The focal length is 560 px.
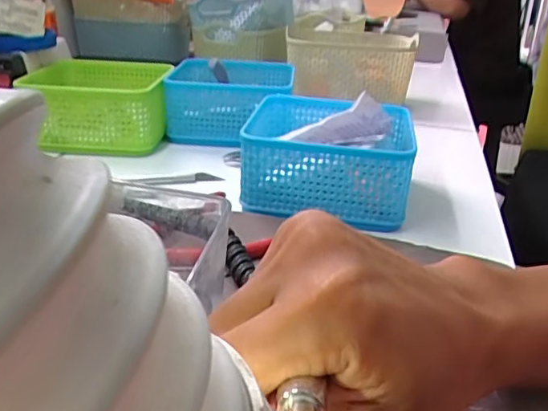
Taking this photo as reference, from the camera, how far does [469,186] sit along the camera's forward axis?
0.499 metres

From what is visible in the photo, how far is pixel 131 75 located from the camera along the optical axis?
615 mm

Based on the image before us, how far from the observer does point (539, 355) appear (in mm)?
227

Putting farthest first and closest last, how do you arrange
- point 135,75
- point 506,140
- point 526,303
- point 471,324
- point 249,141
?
point 506,140
point 135,75
point 249,141
point 526,303
point 471,324

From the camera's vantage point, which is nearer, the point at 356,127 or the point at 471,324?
the point at 471,324

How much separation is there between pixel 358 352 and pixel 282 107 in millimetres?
386

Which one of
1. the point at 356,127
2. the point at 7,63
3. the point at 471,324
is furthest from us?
the point at 7,63

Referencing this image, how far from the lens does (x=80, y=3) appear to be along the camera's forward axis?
2.534ft

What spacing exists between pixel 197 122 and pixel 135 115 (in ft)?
0.210

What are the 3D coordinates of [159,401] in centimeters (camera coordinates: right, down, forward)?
(-1.3, 2.2, 6.4)

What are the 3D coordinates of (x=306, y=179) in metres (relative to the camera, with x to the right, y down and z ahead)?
(0.024, -0.019, 0.408)

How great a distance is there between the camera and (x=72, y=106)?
0.506 m

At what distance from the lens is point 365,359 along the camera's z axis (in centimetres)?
15.4

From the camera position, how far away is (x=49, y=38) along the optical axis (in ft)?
1.880

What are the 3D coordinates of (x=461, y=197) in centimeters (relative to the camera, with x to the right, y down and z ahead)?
(16.6, -0.7, 49.5)

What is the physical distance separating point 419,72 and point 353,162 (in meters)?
0.783

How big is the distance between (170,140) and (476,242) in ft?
1.020

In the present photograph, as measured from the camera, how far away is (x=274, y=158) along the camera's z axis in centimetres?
40.4

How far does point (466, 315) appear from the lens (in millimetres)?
198

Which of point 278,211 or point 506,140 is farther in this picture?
point 506,140

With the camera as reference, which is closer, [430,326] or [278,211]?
[430,326]

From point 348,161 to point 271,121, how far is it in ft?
0.461

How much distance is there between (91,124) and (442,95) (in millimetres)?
972
